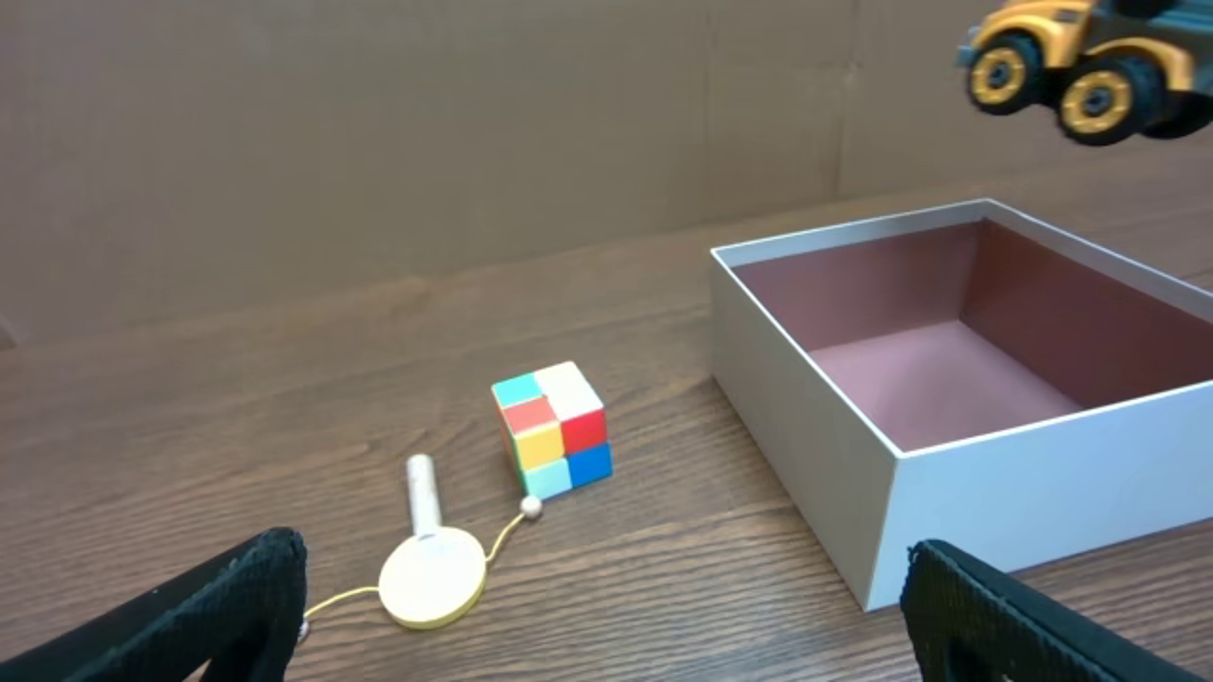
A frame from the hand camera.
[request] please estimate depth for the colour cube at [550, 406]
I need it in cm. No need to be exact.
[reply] 32 cm or so.
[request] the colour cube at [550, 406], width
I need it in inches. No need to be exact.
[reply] 2 in wide.
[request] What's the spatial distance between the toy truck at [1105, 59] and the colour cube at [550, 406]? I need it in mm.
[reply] My estimate is 275 mm.
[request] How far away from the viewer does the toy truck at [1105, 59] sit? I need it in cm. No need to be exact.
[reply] Approximately 23 cm.
